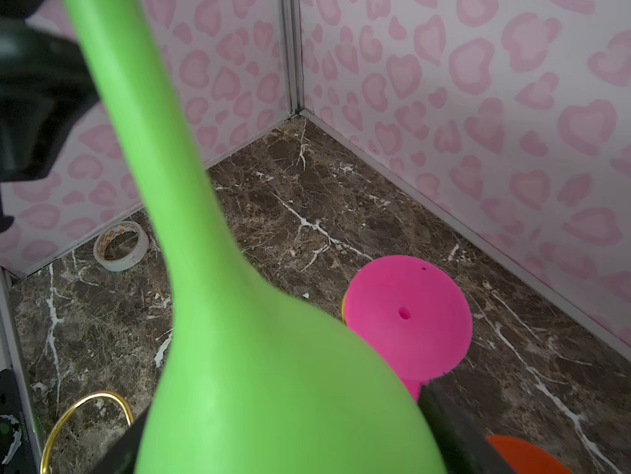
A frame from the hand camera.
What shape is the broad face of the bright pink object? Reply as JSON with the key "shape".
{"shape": "round"}
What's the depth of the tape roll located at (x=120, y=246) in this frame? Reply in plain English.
That's 59.2 cm.
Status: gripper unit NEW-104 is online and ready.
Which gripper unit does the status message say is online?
The status message says gripper unit NEW-104 is online.
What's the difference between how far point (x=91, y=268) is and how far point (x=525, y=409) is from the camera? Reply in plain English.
That's about 12.4 cm.
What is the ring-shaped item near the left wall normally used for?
It looks like a roll of tape, which is normally used for sticking or sealing things.
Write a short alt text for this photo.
A bright green object looms in front of a dark marble-patterned surface with several items on it, enclosed by heart-patterned walls.
